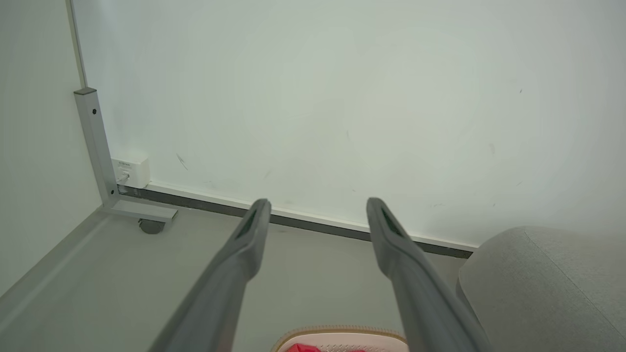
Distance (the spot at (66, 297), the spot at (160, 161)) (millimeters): 406
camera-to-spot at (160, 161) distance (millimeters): 725
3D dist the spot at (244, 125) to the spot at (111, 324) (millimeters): 549
